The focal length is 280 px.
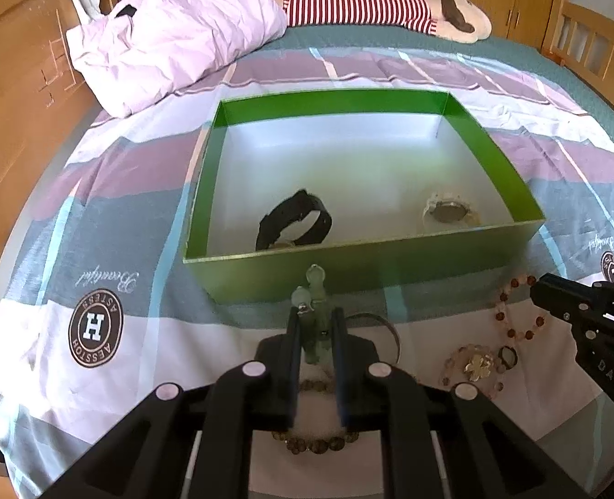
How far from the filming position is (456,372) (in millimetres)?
183

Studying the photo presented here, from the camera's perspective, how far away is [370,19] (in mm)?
715

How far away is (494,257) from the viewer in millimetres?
209

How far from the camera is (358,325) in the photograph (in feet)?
0.694

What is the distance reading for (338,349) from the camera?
90 millimetres

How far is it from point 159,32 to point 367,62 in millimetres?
444

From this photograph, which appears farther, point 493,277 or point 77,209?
point 77,209

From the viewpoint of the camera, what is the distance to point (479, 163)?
255 mm

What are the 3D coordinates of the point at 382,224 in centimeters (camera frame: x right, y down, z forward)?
(7.2, -2.4, 26.2)

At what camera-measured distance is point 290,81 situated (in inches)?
17.60

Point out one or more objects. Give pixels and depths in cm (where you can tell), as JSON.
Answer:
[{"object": "clear-strapped watch", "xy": [449, 211]}, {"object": "green box", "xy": [360, 268], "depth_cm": 19.3}, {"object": "pale green bead bracelet", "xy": [313, 284]}, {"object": "pink quilt", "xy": [176, 39], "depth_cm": 41.0}, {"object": "black watch", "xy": [295, 225]}, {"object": "striped plush toy", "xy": [360, 2]}]

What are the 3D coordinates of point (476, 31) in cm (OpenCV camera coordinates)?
(59.8, -77.5, 64.1)

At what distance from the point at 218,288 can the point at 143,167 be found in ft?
0.844

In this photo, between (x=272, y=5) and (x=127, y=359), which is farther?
(x=272, y=5)

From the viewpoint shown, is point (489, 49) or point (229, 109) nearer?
point (229, 109)

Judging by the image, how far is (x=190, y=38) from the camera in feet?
1.376

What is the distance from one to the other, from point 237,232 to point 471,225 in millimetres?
225

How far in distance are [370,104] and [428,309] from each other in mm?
234
